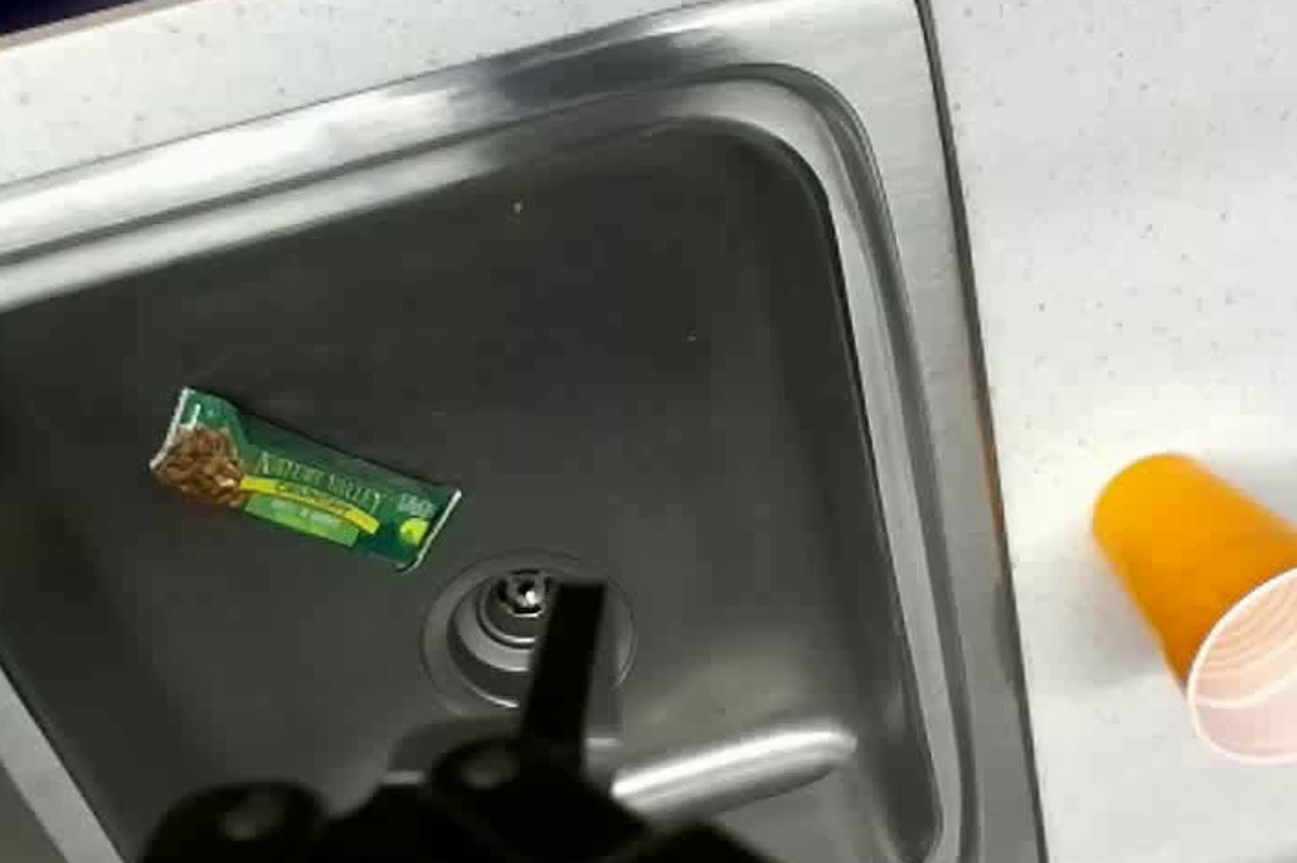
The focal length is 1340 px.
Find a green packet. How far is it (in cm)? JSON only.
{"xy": [234, 463], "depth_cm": 63.2}
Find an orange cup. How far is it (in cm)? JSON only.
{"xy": [1237, 582], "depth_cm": 50.2}
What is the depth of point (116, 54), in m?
0.432
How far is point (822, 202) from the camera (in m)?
0.505
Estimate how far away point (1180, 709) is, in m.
0.658
